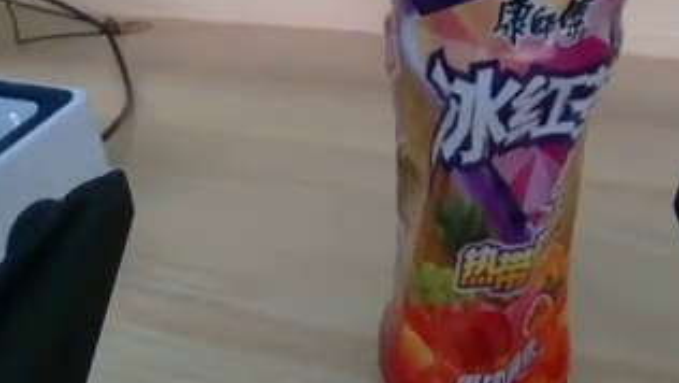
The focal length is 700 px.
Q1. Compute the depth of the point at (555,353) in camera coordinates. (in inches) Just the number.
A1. 8.5

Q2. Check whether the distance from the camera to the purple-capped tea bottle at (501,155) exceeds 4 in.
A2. Yes.

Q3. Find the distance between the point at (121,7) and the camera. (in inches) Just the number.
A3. 28.2

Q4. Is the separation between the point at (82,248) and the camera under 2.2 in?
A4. No.

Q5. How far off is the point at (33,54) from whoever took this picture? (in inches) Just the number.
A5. 24.2

